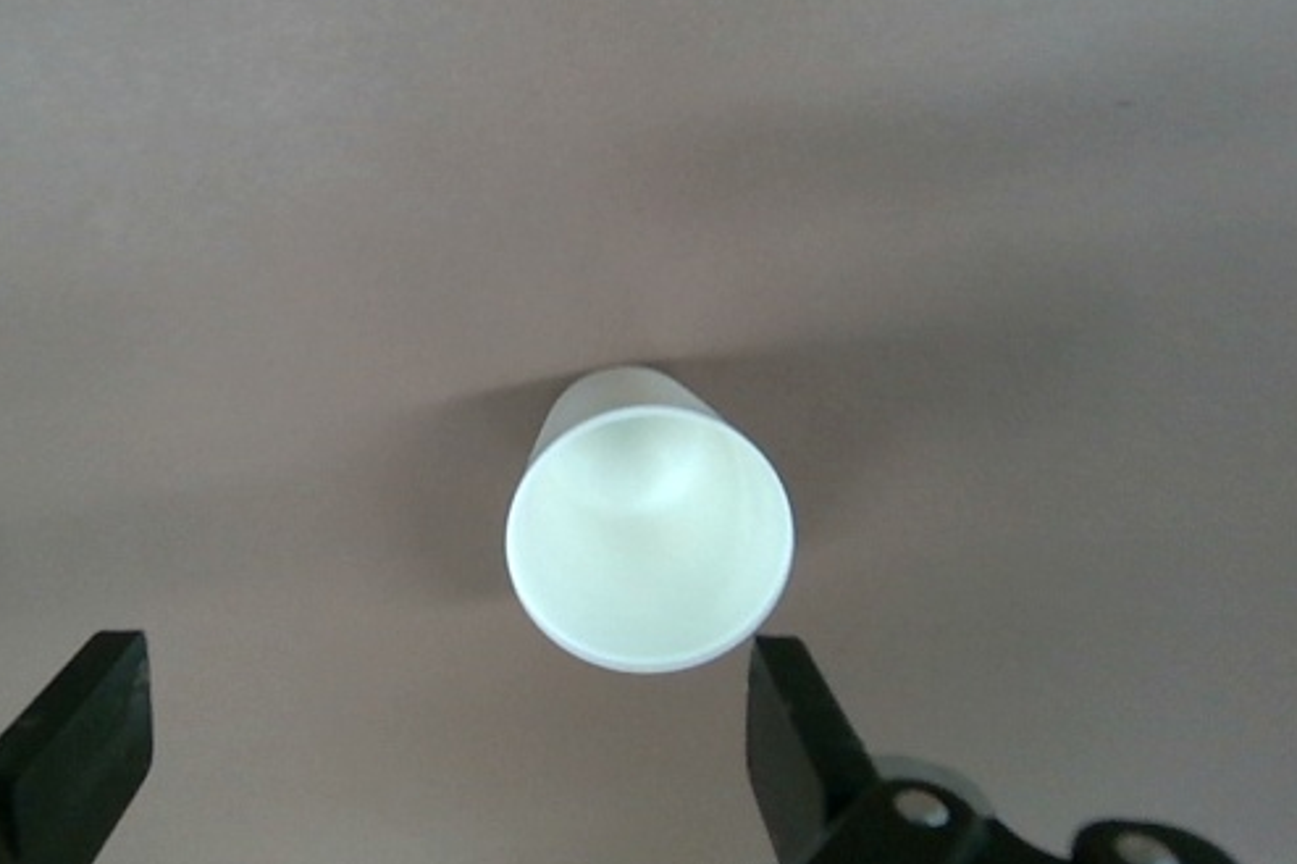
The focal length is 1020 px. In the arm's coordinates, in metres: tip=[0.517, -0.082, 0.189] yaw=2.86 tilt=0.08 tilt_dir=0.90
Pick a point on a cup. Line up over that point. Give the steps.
Cup: pixel (652, 531)
Spot straight below the gripper: (500, 392)
Offset right in the image: about 0.050 m
Offset up in the image: about -0.045 m
Image right, in the arm's axes = (cos(yaw), sin(yaw)) = (cos(2.86), sin(2.86)) = (-0.961, 0.278)
Image up, in the arm's axes = (-sin(yaw), cos(yaw)) = (-0.278, -0.961)
Move = offset right * image right + offset up * image up = 0.050 * (-0.961, 0.278) + (-0.045) * (-0.278, -0.961) = (-0.036, 0.057) m
Goal = tip + move = (0.517, -0.082) + (-0.036, 0.057) = (0.481, -0.025) m
Length of the move = sqrt((-0.036)^2 + 0.057^2) = 0.067 m
Lined up to begin with (within 0.02 m)? 0.067 >= 0.02, so no
